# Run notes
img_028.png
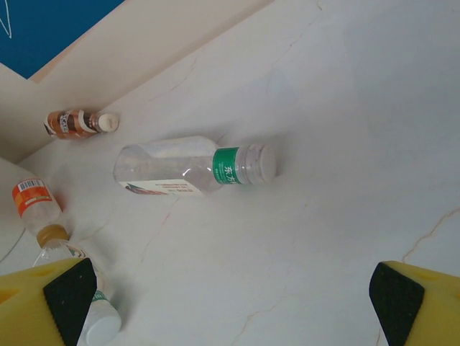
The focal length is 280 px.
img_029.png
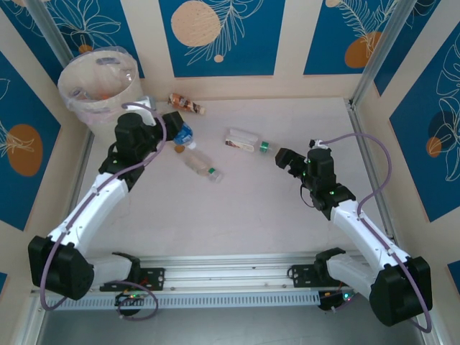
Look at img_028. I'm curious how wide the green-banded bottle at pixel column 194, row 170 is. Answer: roughly 0.070 metres
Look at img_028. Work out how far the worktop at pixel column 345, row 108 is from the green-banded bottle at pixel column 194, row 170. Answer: roughly 0.174 metres
